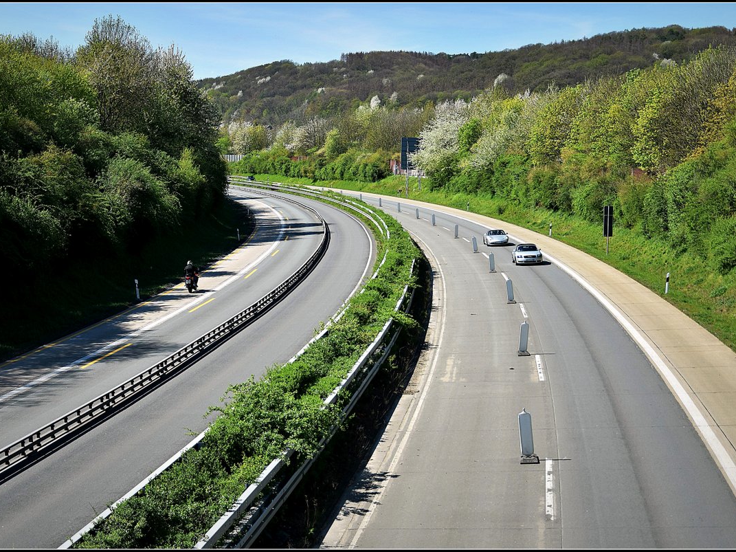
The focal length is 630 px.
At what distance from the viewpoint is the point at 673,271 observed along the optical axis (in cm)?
3308

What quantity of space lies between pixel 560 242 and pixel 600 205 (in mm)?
4246

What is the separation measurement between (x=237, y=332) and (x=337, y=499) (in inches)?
547

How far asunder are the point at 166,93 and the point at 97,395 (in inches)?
1739

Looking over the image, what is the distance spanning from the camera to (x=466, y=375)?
19431 millimetres

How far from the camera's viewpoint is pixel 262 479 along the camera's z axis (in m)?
10.6

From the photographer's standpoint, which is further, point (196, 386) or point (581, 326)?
point (581, 326)

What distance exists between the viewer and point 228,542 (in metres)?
9.35

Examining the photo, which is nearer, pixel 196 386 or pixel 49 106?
pixel 196 386

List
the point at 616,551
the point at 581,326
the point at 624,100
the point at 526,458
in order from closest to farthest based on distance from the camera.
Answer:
the point at 616,551, the point at 526,458, the point at 581,326, the point at 624,100

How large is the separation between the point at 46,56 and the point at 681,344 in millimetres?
61528

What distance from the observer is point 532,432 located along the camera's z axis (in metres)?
14.9

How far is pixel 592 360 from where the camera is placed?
20.0m

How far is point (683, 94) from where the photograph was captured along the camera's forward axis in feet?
130

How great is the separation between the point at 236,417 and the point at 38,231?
65.0 ft

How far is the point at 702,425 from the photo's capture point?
1462cm

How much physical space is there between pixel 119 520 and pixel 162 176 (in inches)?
1647

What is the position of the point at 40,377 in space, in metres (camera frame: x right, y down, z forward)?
(-10.50, 3.26, 20.08)

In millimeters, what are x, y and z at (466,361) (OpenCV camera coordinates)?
(3243, 2798, 20890)

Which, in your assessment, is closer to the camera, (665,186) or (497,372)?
(497,372)

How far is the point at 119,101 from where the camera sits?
4905cm

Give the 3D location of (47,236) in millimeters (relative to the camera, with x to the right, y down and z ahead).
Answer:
(-14403, -1790, 28217)

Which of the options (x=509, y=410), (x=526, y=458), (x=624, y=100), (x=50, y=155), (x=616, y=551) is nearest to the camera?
(x=616, y=551)
